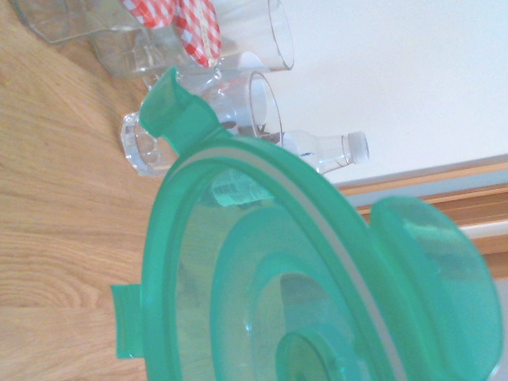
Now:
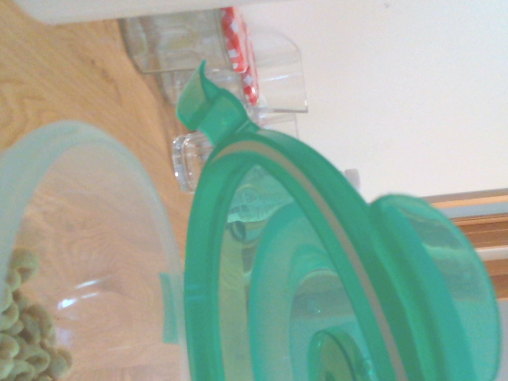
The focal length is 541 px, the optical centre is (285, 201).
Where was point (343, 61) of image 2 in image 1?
[347, 5]
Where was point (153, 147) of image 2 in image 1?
[78, 128]
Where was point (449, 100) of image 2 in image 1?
[491, 39]
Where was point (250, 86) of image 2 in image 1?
[192, 43]
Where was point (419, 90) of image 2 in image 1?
[449, 31]
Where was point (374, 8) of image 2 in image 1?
out of view
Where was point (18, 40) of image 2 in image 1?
out of view
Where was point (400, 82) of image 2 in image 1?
[423, 24]
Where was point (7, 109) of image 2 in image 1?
out of view
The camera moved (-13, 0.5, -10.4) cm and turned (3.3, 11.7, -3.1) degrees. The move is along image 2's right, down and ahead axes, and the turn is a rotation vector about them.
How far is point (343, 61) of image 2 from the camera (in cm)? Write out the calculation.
In image 1: (347, 5)
Lens distortion: small
With the camera's turn undone = (347, 5) rotated by (-3.3, -11.7, 3.1) degrees = (245, 41)
Parallax in x = 245 - 343 = -98 px
Pixels from centre = 245 - 285 = -40 px
Depth = (focal length * move right - pixels from centre * move ahead) / parallax = (541 * (-13) - (-40) * (-10.4)) / (-98) = (-7033 - 416) / (-98) = -7449 / (-98) = 76.0 cm
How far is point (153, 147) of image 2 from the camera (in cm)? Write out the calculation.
In image 1: (78, 128)
Lens distortion: small
With the camera's turn undone = (78, 128) rotated by (-3.3, -11.7, 3.1) degrees = (-55, 138)
Parallax in x = -55 - 153 = -208 px
Pixels from centre = -55 - 285 = -340 px
Depth = (focal length * move right - pixels from centre * move ahead) / parallax = (541 * (-13) - (-340) * (-10.4)) / (-208) = (-7033 - 3536) / (-208) = -10569 / (-208) = 50.8 cm
